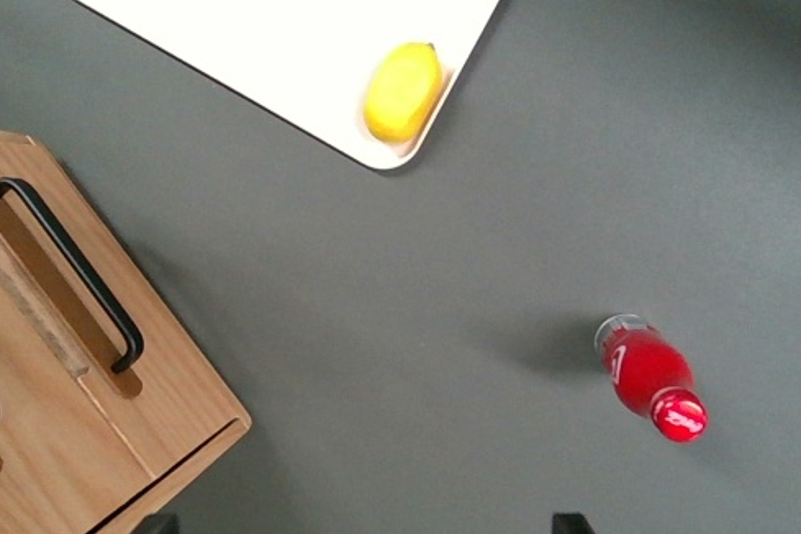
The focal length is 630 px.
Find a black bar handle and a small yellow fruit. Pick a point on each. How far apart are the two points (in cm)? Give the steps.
Black bar handle: at (7, 184), depth ~ 45.6 cm
Small yellow fruit: at (408, 79), depth ~ 48.1 cm
Offset in the image plane ~ 30.4 cm
Depth offset = 48.1 - 45.6 = 2.5 cm
Straight-line distance = sqrt(offset in the image plane**2 + depth offset**2) = sqrt(30.4**2 + 2.5**2) = 30.5 cm
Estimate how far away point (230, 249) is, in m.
0.579
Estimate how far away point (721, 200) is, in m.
0.506
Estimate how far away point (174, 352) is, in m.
0.554
